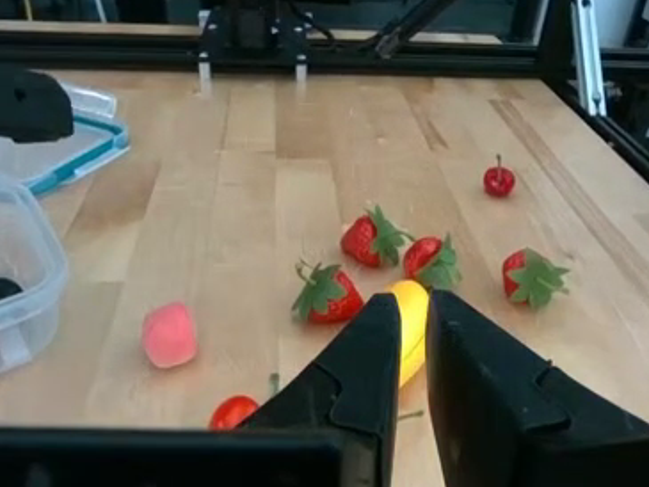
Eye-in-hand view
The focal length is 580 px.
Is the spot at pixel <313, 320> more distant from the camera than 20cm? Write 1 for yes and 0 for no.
1
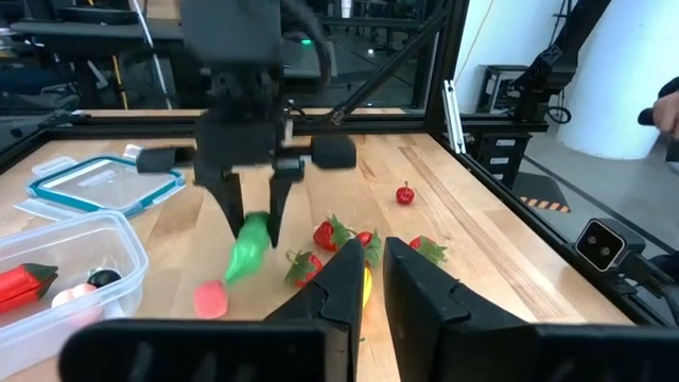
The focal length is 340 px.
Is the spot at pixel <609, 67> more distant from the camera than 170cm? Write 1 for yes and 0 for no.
1
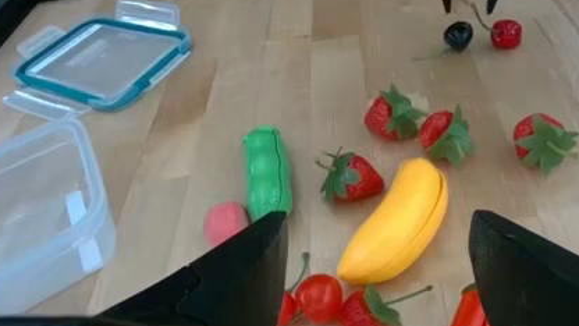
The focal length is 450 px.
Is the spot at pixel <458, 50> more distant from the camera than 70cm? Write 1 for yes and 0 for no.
0
